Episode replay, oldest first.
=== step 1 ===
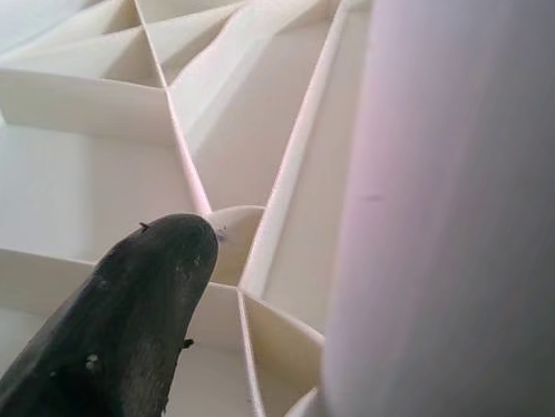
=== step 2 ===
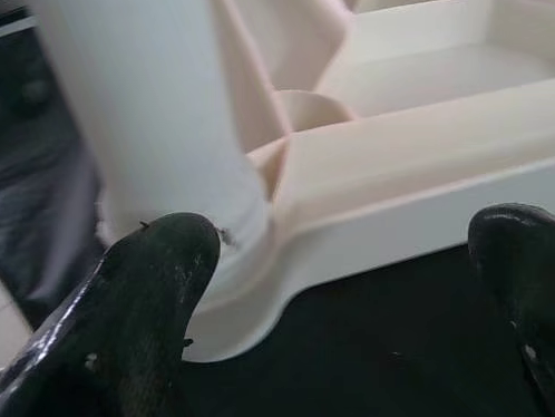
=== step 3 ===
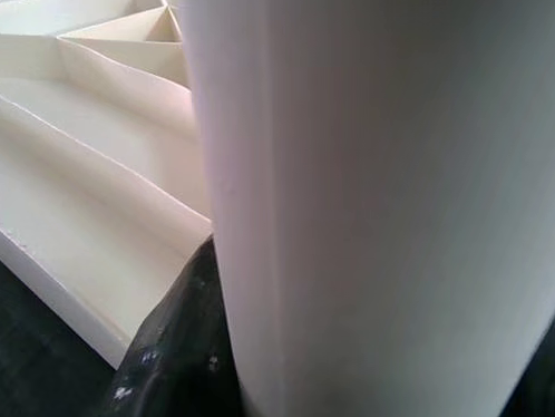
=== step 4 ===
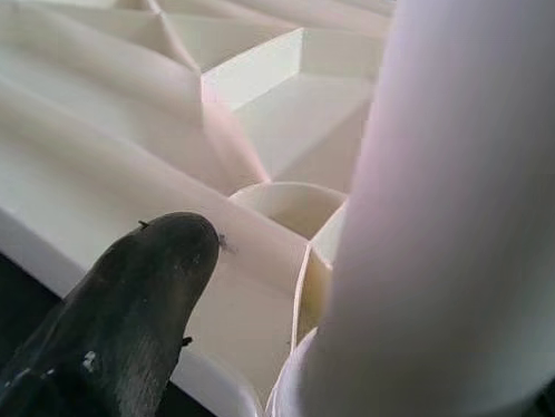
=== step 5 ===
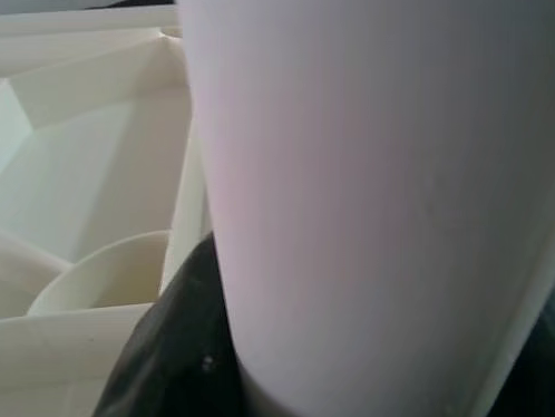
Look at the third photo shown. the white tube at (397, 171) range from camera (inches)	1.8
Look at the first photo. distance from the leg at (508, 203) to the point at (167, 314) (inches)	2.1
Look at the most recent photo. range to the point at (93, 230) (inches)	8.2
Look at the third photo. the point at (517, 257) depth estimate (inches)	2.0
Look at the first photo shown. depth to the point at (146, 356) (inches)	2.7
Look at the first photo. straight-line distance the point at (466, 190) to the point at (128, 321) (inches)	1.9
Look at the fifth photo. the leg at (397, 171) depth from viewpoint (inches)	1.8
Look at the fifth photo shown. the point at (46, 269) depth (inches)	7.3
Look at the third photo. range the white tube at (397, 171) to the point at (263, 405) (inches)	1.5
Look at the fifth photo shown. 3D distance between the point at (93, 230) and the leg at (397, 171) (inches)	7.4
